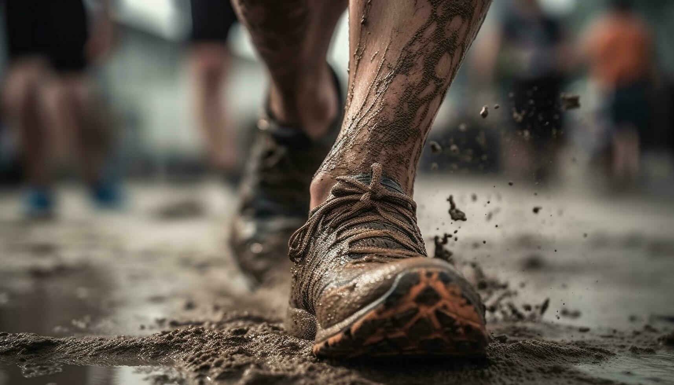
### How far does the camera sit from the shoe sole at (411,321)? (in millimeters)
Estimated at 515 millimeters.

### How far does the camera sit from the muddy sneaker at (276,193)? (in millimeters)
Estimated at 914 millimeters.

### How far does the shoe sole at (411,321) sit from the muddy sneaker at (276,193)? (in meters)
Estimated: 0.420 meters.

